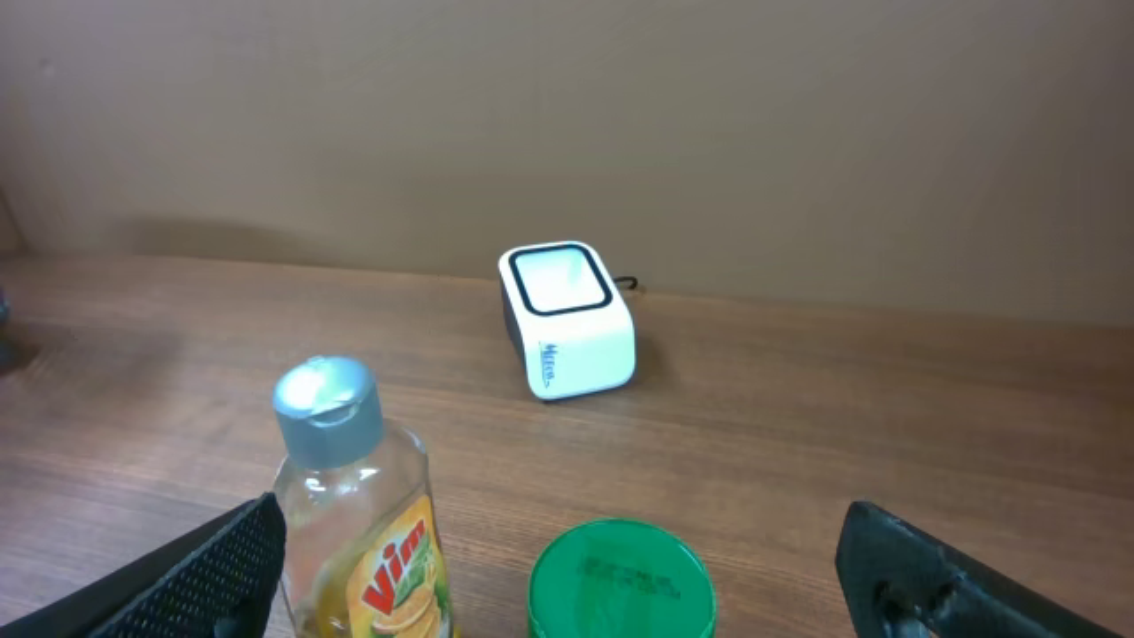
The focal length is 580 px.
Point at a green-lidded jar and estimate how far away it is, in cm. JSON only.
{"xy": [621, 585], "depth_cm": 20.2}
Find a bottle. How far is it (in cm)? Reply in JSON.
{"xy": [364, 585], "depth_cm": 19.2}
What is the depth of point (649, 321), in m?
0.574
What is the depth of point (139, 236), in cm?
80.7
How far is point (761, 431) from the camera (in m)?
0.412
